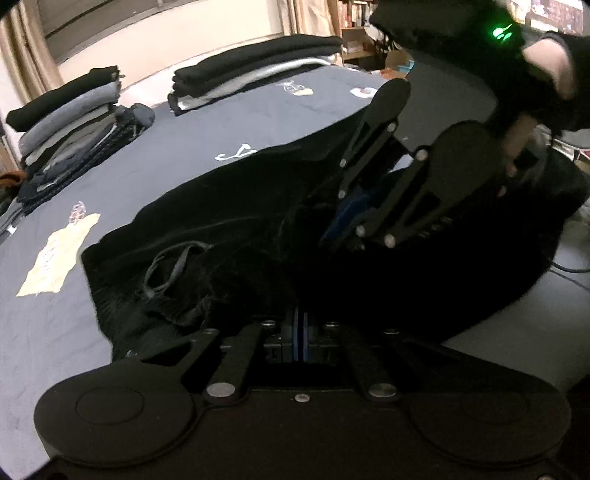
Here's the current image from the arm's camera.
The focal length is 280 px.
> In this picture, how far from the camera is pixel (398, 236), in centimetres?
14.9
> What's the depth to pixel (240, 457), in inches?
1.5
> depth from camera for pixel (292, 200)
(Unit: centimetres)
31.1
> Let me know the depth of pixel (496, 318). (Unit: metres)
0.196
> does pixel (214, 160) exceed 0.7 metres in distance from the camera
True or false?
false
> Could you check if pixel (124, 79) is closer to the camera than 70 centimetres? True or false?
false
